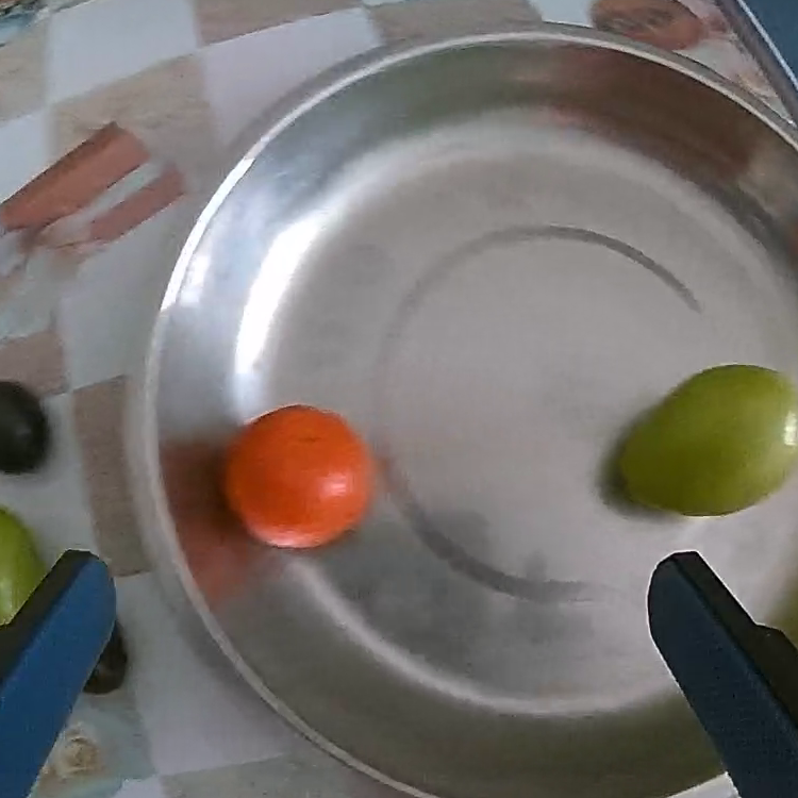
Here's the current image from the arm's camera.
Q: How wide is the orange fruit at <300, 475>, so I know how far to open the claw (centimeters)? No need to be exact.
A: 4
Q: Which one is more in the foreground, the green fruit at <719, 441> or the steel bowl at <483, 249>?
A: green fruit
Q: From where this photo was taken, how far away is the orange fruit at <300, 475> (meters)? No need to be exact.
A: 0.16
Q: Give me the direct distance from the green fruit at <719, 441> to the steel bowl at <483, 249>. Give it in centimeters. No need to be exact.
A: 9
